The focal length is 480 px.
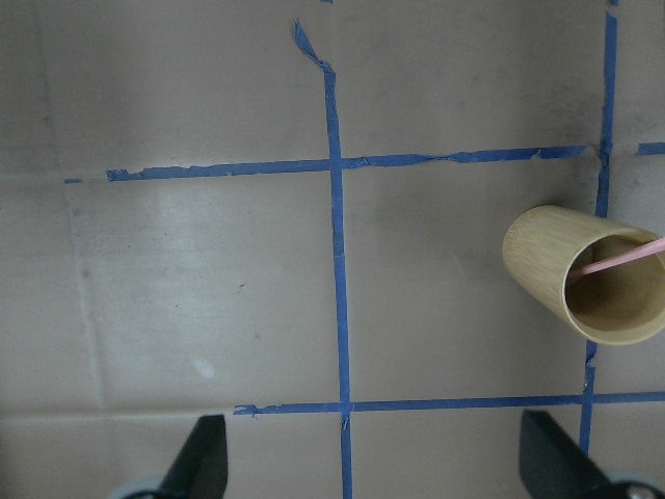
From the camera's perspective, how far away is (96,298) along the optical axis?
467 millimetres

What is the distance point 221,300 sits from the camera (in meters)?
0.463

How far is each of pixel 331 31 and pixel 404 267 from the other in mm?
219

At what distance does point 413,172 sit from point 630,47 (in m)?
0.210

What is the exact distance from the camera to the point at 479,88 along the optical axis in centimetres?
41.7

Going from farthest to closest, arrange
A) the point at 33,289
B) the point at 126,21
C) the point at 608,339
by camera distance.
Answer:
the point at 33,289 → the point at 126,21 → the point at 608,339

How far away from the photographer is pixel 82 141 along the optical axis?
1.430 feet

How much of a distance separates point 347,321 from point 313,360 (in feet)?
0.172

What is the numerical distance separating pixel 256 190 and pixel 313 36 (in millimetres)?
143

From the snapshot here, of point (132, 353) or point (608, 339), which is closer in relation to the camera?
point (608, 339)

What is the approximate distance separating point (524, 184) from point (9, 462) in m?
0.597

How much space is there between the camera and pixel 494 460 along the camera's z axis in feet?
1.609

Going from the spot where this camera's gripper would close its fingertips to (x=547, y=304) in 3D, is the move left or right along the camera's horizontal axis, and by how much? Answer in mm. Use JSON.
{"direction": "right", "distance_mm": 145}

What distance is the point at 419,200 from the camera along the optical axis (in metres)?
0.438

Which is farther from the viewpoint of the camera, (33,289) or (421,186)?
(33,289)

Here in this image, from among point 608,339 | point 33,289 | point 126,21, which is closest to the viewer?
point 608,339

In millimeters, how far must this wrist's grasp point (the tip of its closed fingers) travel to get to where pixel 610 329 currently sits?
256

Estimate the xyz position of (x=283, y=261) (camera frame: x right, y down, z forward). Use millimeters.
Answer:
(-52, 14, 454)

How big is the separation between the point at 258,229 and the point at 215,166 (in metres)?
0.068

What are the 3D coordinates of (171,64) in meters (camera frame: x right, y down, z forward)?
(-0.146, -0.159, 0.420)

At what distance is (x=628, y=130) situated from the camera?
420mm

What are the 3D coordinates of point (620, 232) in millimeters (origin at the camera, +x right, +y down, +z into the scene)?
(184, -9, 312)

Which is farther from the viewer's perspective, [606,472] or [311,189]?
[606,472]

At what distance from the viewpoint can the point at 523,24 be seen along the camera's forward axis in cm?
40.5

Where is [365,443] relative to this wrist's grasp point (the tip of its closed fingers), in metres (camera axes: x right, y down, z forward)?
(0.016, 0.141, 0.331)

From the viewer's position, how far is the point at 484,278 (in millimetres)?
451

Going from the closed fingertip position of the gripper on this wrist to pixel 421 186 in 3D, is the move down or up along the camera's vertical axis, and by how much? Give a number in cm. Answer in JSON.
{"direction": "up", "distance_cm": 11.4}
